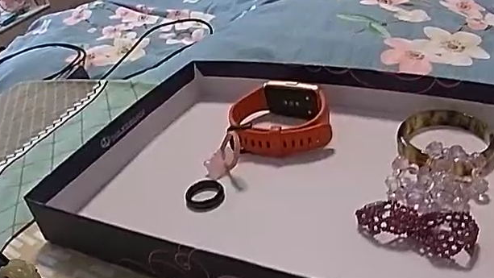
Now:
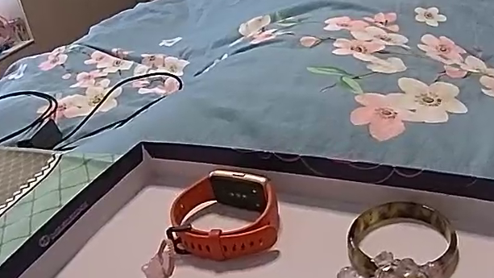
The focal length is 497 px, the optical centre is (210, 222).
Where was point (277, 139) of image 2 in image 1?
hidden
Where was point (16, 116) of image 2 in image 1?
[44, 65]
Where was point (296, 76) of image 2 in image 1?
[327, 21]
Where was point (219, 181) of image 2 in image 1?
[273, 90]
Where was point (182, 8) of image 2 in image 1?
out of view
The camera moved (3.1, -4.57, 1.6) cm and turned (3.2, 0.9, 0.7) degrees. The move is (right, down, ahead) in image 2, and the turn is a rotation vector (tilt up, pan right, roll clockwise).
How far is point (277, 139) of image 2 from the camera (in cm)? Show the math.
Same point in image 1: hidden, so can't triangulate
Depth ≈ 52.7 cm
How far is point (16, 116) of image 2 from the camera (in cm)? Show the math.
Same point in image 1: (44, 65)
Lens distortion: too large to triangulate
Depth ≈ 85.0 cm
